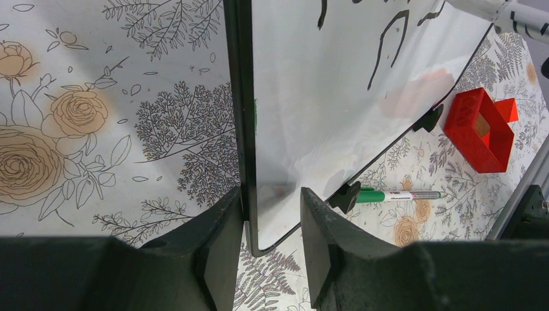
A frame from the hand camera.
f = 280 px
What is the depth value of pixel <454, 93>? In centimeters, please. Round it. 37
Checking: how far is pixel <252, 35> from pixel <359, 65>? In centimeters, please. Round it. 7
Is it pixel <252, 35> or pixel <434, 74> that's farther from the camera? pixel <434, 74>
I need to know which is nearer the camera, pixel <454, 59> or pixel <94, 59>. pixel <94, 59>
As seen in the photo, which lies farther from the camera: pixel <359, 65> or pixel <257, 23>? pixel <359, 65>
